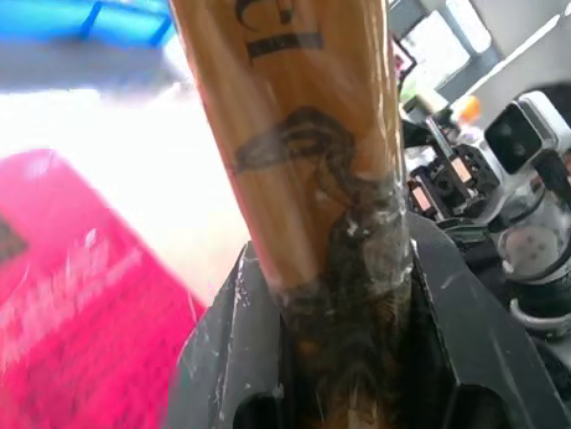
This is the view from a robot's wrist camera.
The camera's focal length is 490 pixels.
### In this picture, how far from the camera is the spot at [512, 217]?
Approx. 39.9 centimeters.

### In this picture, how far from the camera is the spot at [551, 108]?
Approx. 36.6 centimeters.

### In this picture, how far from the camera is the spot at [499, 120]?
Approx. 38.1 centimeters.

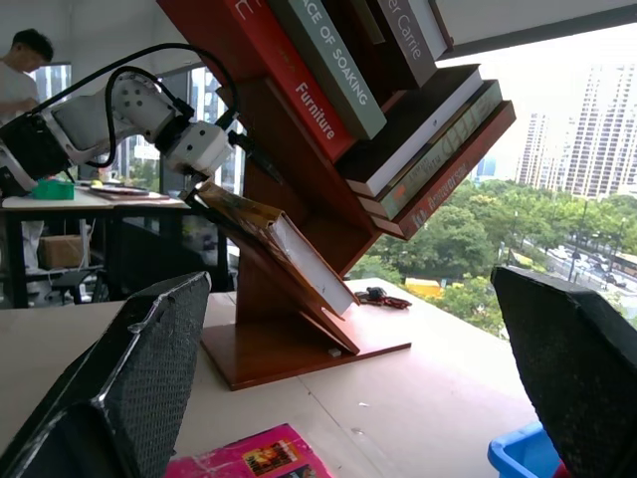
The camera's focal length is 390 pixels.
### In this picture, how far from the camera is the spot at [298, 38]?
Approx. 36.6 centimeters.

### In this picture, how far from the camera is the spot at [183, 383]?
Approx. 8.4 centimeters.

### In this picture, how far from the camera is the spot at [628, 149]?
Approx. 98.0 centimeters.

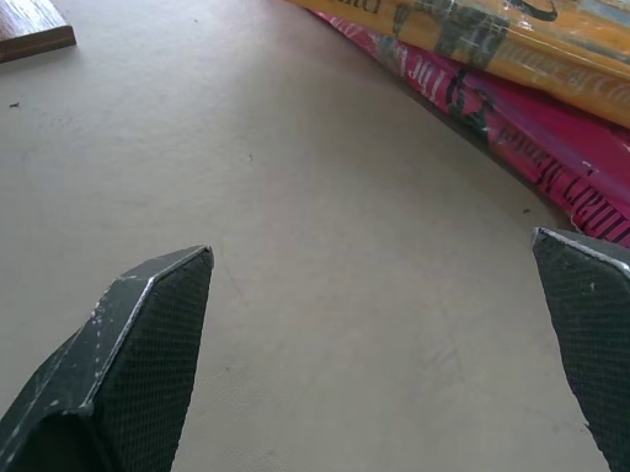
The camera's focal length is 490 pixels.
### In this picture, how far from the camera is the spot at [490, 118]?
Approx. 19.5 centimeters.

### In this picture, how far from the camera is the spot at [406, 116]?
Approx. 21.1 centimeters.

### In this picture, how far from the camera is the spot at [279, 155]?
Approx. 18.6 centimeters.

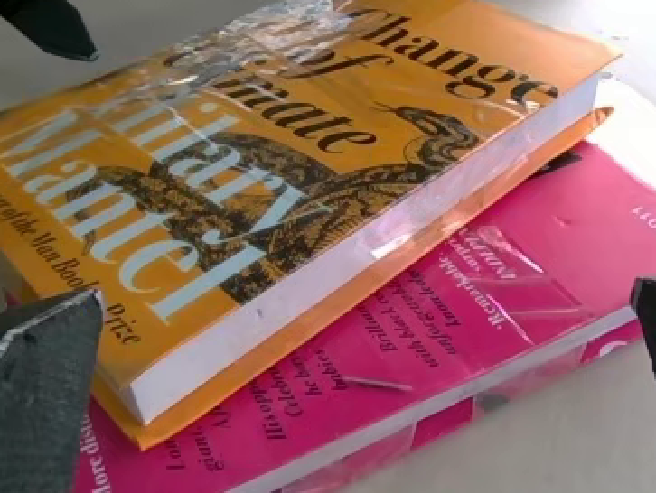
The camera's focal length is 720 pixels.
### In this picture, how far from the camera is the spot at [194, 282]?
Approx. 19.9 centimeters.

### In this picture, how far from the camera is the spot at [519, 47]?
Approx. 28.5 centimeters.

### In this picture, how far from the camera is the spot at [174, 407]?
Approx. 19.1 centimeters.

